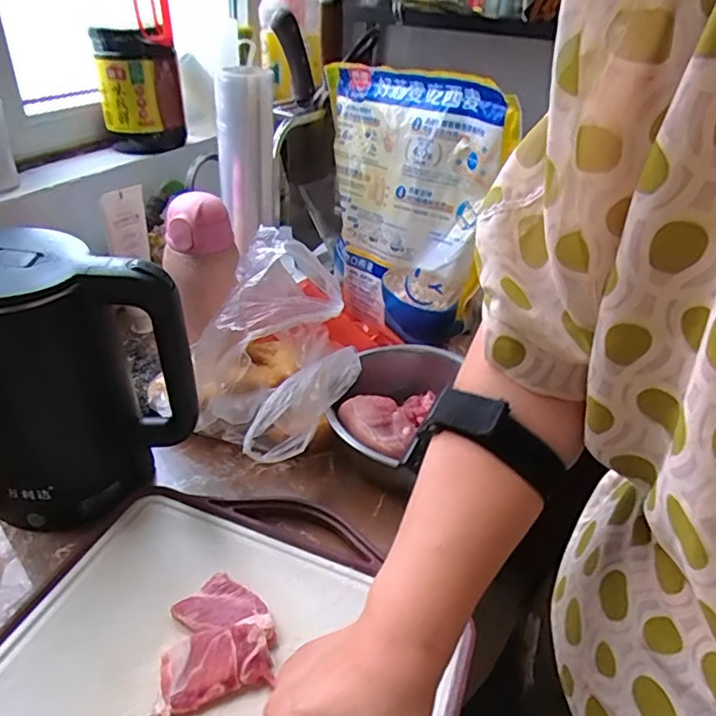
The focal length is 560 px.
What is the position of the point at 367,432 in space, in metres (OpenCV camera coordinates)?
(0.008, 0.068, 0.511)

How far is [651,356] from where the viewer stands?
24.2cm

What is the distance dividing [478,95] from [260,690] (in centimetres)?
53.9

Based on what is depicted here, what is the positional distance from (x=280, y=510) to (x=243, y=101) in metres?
0.402

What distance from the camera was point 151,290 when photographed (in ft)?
1.324

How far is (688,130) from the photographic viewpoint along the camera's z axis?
197mm

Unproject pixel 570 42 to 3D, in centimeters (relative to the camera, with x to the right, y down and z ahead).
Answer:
(7.9, -11.7, 22.1)

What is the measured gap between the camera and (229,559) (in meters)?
0.428

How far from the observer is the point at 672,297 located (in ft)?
0.738

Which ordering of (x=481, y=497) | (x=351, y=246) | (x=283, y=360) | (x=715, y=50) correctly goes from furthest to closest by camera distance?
(x=351, y=246), (x=283, y=360), (x=481, y=497), (x=715, y=50)

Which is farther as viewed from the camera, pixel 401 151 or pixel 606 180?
pixel 401 151

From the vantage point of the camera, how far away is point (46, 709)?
1.072 feet

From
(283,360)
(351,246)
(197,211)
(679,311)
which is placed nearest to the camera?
(679,311)

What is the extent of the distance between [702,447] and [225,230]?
1.525 feet

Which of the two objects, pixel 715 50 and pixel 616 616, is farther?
pixel 616 616

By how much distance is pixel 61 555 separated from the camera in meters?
0.430

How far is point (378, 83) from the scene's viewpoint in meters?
0.660

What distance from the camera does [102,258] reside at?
39.7cm

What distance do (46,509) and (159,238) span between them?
15.01 inches

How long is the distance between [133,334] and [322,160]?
366 millimetres

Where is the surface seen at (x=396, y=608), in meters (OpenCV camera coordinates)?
(0.019, 0.122, 0.269)

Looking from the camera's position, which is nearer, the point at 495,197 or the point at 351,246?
the point at 495,197

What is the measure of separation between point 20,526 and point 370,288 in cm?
44.8
